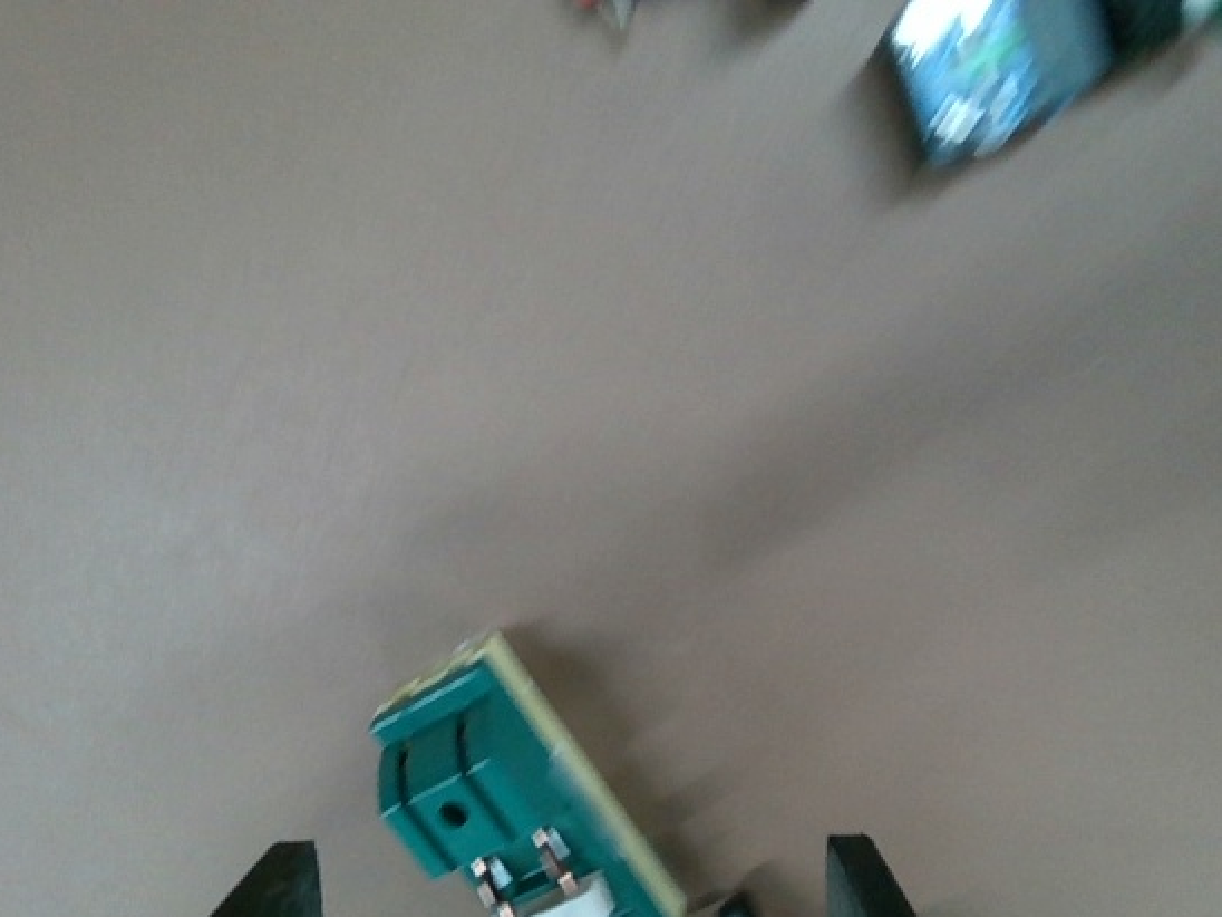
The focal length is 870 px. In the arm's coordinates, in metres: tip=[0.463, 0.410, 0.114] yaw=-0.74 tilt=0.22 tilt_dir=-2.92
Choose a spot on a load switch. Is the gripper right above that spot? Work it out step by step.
Load switch: at (529, 837)
Going straight down, the gripper lands at: (637, 627)
Gap right in the image ≈ -0.028 m
Gap up in the image ≈ -0.053 m
Image right, in the arm's axes = (cos(yaw), sin(yaw)) = (cos(-0.74), sin(-0.74)) = (0.738, -0.674)
Image up, in the arm's axes = (-sin(yaw), cos(yaw)) = (0.674, 0.738)
Move = gap right × image right + gap up × image up = -0.028 × (0.738, -0.674) + (-0.053) × (0.674, 0.738) = (-0.056, -0.020) m
Goal = tip + move = (0.463, 0.410) + (-0.056, -0.020) = (0.407, 0.390) m
Distance to move = √((-0.056)² + (-0.020)²) = 0.059 m
Lined up (within 0.02 m)? 0.059 ≥ 0.02, so no
